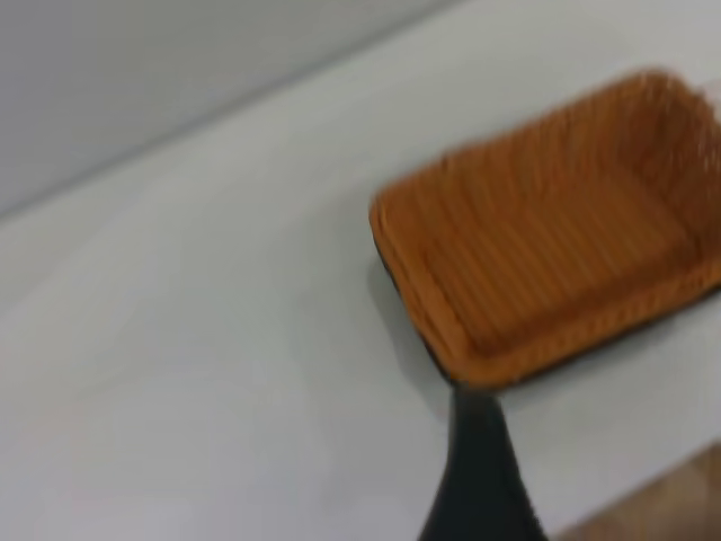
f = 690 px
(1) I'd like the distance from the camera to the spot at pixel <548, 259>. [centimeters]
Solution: 69.3 centimeters, roughly.
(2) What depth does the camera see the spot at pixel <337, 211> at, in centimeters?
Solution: Around 75.2 centimeters.
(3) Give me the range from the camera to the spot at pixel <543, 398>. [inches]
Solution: The depth is 25.5 inches.
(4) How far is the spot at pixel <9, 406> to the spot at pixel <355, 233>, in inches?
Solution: Looks like 15.1 inches.
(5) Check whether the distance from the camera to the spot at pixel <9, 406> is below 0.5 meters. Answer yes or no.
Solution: no
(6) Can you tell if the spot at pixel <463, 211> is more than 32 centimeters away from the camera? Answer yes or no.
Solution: yes
